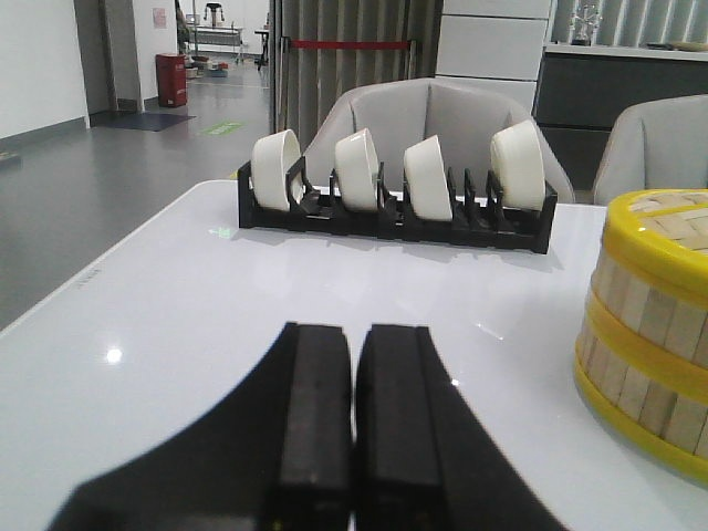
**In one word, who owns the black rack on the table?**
Unknown

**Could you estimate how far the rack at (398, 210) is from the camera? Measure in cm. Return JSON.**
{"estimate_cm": 75.2}

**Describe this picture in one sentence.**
A dark two-fingered gripper reaches over a white table holding a black rack of white dishes and a round bamboo-like container with yellow bands, with grey chairs and a room behind.

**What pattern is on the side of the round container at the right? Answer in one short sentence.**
It has upright tan strips crossed by yellow bands.

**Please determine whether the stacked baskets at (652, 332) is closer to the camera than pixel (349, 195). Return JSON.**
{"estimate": true}

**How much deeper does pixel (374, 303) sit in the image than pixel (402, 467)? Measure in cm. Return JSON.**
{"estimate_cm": 47.7}

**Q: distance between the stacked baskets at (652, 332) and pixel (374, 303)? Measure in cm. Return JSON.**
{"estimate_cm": 26.3}

